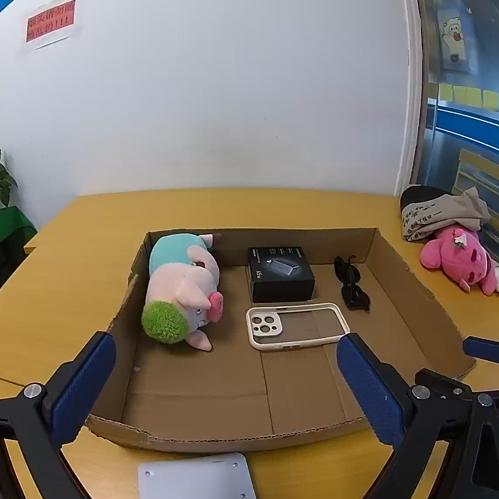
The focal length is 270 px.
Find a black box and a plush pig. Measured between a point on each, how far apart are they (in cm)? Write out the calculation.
Black box: pixel (282, 275), depth ≈ 41.3 cm
Plush pig: pixel (183, 297), depth ≈ 31.0 cm
Offset across the image ≈ 14.0 cm
Depth offset = 41.3 - 31.0 = 10.3 cm
Straight-line distance = sqrt(offset across the image^2 + depth offset^2) = sqrt(14.0^2 + 10.3^2) = 17.4 cm
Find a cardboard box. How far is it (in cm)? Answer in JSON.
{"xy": [181, 398], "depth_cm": 27.8}
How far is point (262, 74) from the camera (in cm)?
72.8
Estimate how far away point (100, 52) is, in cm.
63.7
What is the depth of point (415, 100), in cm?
73.3
